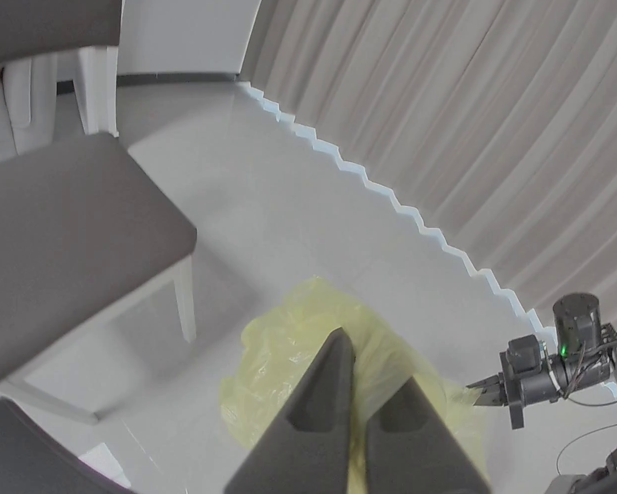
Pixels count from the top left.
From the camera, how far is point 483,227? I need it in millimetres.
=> 1181 millimeters
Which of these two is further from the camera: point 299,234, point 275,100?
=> point 275,100
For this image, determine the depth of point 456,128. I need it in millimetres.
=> 1029 millimeters
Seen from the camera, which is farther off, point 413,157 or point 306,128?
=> point 306,128
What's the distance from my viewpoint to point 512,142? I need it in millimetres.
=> 923 millimeters
